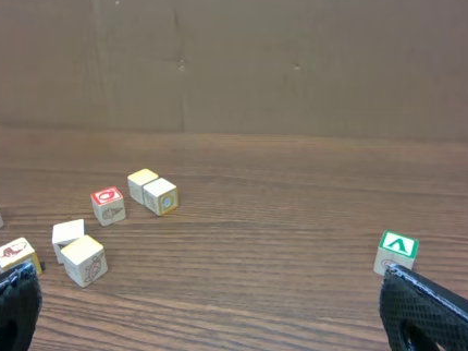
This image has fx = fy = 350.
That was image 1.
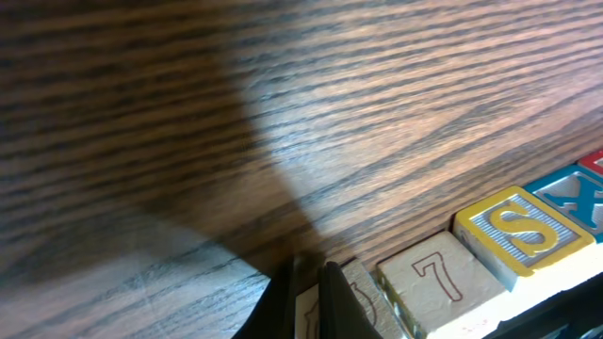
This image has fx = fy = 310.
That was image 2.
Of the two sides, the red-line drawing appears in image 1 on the left.
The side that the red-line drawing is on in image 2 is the right.
